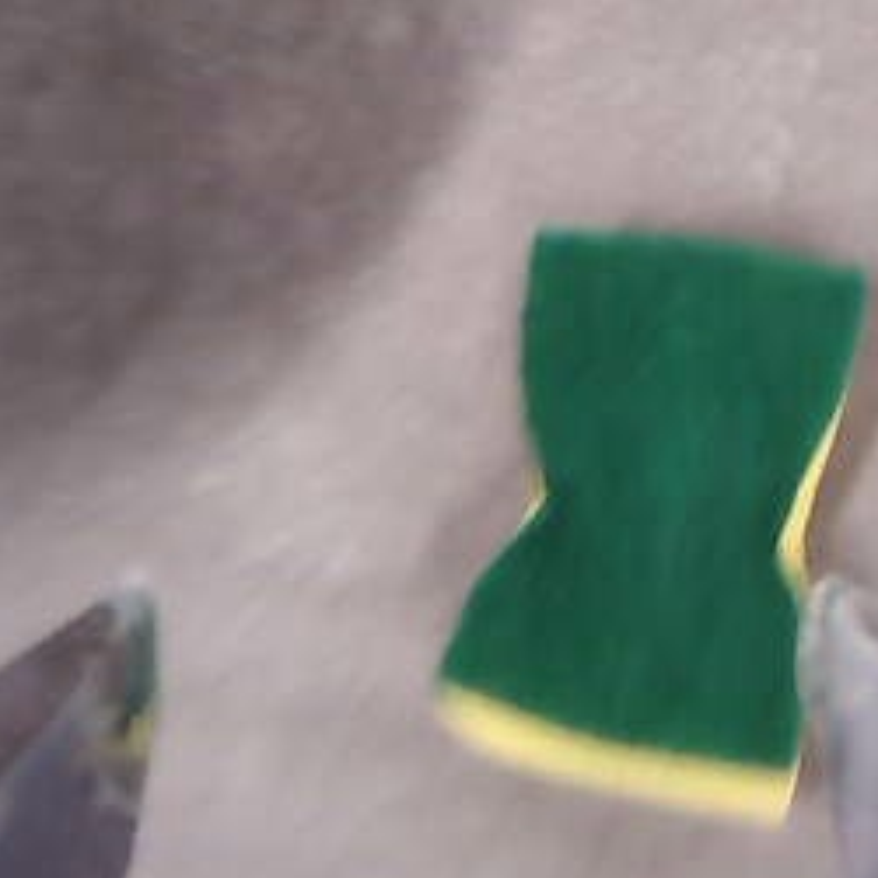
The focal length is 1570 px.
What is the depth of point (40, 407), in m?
0.362
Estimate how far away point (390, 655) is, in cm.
32.7
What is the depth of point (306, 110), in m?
0.376
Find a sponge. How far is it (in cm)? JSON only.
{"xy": [620, 659], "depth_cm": 28.2}
